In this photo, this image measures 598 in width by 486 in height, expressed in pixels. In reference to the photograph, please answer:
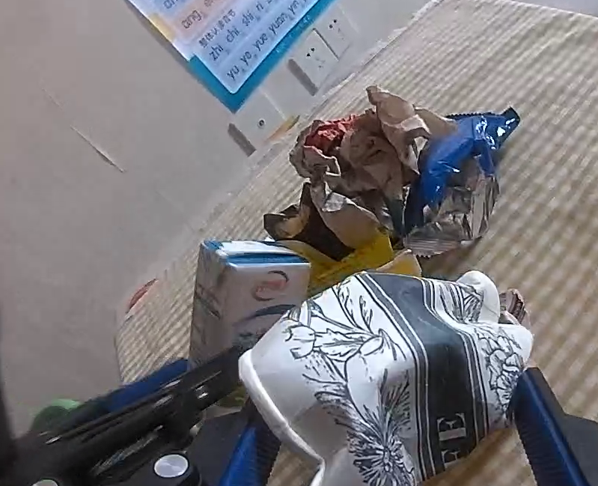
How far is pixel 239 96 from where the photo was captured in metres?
0.763

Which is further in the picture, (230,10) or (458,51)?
(230,10)

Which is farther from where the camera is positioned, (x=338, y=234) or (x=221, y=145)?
(x=221, y=145)

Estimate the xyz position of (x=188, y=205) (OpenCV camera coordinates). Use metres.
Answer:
(-0.183, -0.061, 0.739)

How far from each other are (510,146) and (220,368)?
0.228 meters

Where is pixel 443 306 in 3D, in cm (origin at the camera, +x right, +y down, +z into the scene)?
(3.6, 1.6, 11.0)

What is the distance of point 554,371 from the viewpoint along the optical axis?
186 millimetres

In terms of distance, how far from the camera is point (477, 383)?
0.098m

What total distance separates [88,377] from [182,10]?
0.591m

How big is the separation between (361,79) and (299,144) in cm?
22.0

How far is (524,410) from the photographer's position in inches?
3.72

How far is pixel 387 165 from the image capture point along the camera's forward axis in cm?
25.1

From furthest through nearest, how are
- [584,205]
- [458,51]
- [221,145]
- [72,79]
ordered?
[221,145] → [72,79] → [458,51] → [584,205]

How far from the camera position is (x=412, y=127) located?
232 millimetres

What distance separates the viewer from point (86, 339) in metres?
0.654

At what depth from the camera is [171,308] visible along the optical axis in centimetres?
42.6

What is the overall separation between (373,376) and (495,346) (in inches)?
1.37

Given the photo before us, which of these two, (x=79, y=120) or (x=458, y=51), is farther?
(x=79, y=120)

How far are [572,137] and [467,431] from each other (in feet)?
0.767

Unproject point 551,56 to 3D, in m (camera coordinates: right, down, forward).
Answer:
(0.191, -0.152, 0.302)

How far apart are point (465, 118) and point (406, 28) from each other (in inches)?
9.29

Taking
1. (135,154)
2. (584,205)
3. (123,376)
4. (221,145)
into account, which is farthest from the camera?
(221,145)

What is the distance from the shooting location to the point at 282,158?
448 millimetres
